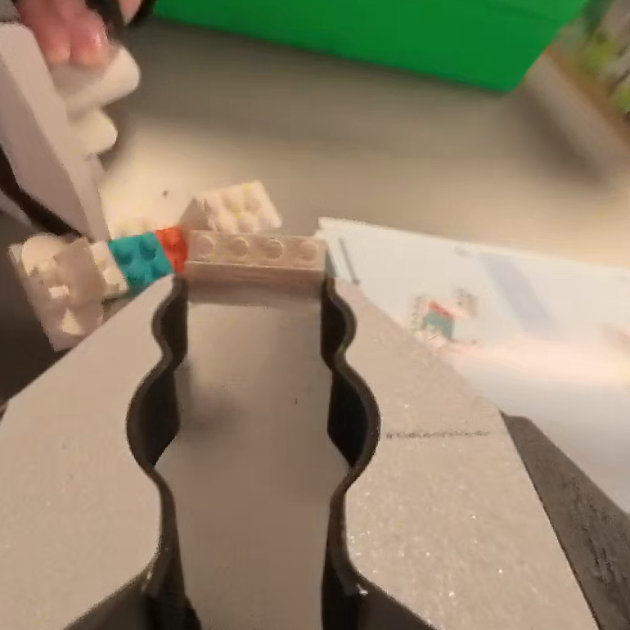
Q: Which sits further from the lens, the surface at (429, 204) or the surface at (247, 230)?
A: the surface at (429, 204)
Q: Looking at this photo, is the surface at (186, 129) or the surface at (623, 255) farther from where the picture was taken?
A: the surface at (623, 255)
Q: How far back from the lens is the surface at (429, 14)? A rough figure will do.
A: 0.39 metres
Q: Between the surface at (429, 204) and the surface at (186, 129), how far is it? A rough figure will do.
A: 0.12 metres
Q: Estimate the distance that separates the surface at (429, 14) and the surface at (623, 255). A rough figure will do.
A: 0.17 metres
